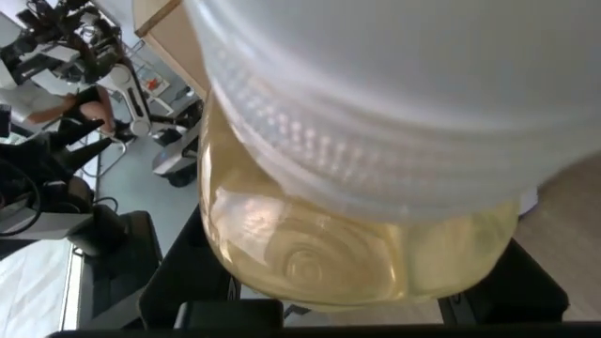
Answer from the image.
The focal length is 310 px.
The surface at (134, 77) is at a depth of 173 cm.
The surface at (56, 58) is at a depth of 140 cm.
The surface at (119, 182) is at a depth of 262 cm.
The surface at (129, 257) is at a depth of 52 cm.
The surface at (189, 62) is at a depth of 73 cm.
